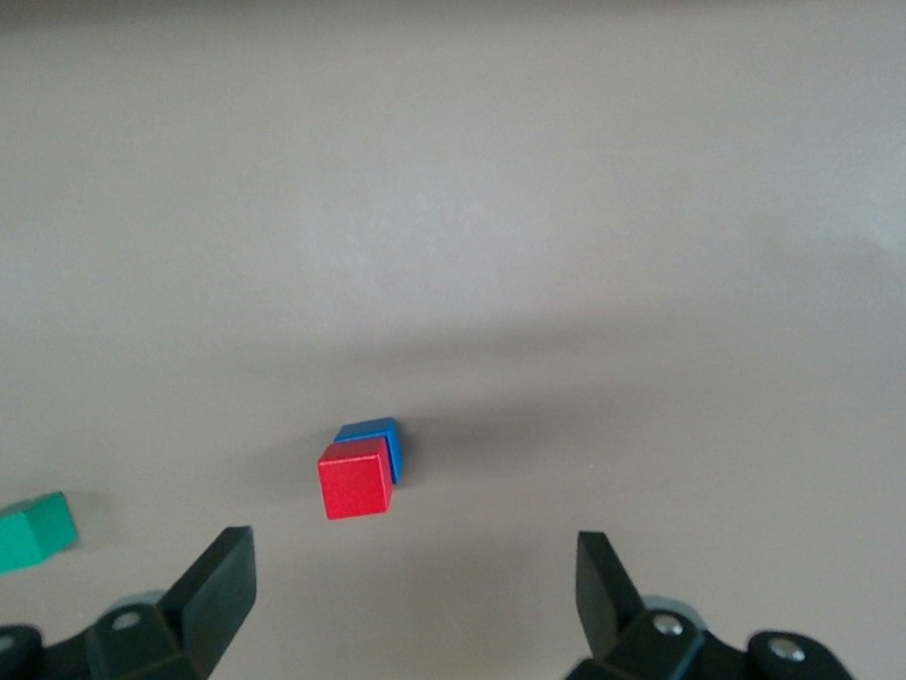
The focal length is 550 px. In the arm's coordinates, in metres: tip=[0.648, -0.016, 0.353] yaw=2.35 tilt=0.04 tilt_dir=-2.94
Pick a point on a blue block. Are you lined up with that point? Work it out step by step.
Blue block: at (368, 428)
Going straight down, the gripper lands at: (432, 375)
Gap right in the picture ≈ -0.058 m
Gap up in the picture ≈ -0.043 m
Picture right, in the arm's axes = (cos(yaw), sin(yaw)) = (cos(2.35), sin(2.35)) = (-0.703, 0.711)
Picture up, in the arm's axes = (-sin(yaw), cos(yaw)) = (-0.711, -0.703)
Move = gap right × picture right + gap up × picture up = -0.058 × (-0.703, 0.711) + (-0.043) × (-0.711, -0.703) = (0.071, -0.011) m
Goal = tip + move = (0.648, -0.016) + (0.071, -0.011) = (0.719, -0.027) m
Length of the move = √(0.071² + (-0.011)²) = 0.072 m
Lined up (within 0.02 m)? 0.072 ≥ 0.02, so no
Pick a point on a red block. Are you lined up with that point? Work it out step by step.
Red block: at (354, 478)
Going straight down, the gripper lands at: (432, 375)
Gap right in the picture ≈ -0.061 m
Gap up in the picture ≈ -0.065 m
Picture right, in the arm's axes = (cos(yaw), sin(yaw)) = (cos(2.35), sin(2.35)) = (-0.703, 0.711)
Picture up, in the arm's axes = (-sin(yaw), cos(yaw)) = (-0.711, -0.703)
Move = gap right × picture right + gap up × picture up = -0.061 × (-0.703, 0.711) + (-0.065) × (-0.711, -0.703) = (0.089, 0.002) m
Goal = tip + move = (0.648, -0.016) + (0.089, 0.002) = (0.737, -0.014) m
Length of the move = √(0.089² + 0.002²) = 0.089 m
Lined up (within 0.02 m)? 0.089 ≥ 0.02, so no
